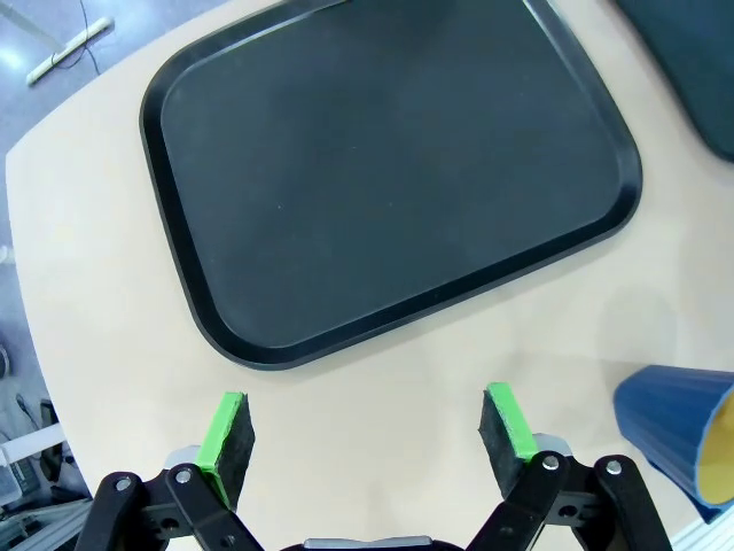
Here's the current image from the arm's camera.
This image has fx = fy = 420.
Point (422, 460) sits 27.3cm from the camera.
The estimated depth of point (342, 358) from the camera is 27.9cm.
The depth of point (256, 158) is 28.3cm.
From the look of it, point (288, 405) is 28.0cm from the camera.
